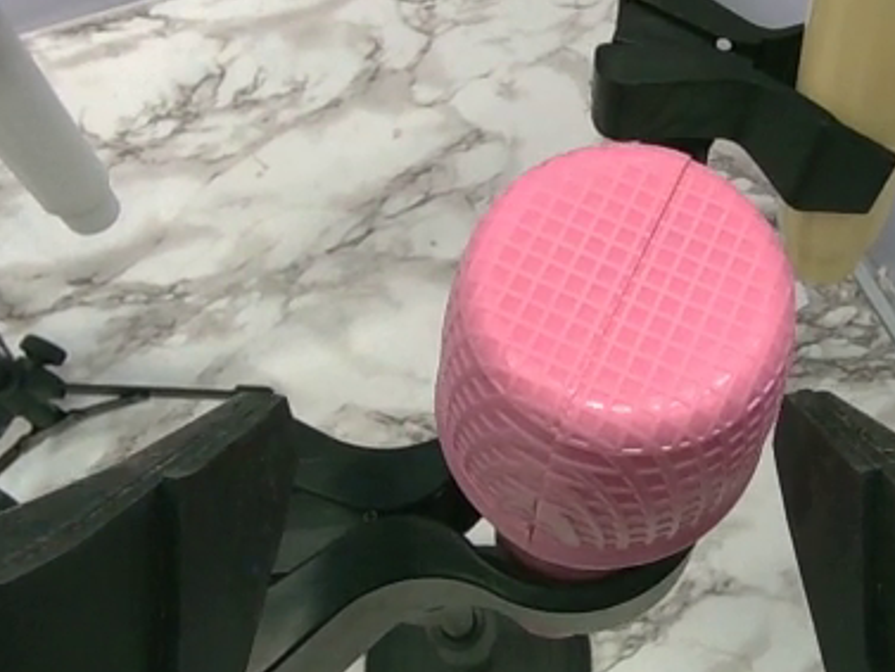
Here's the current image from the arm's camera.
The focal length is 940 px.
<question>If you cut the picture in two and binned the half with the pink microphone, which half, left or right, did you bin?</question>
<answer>right</answer>
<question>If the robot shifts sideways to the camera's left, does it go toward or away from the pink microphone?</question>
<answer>away from</answer>
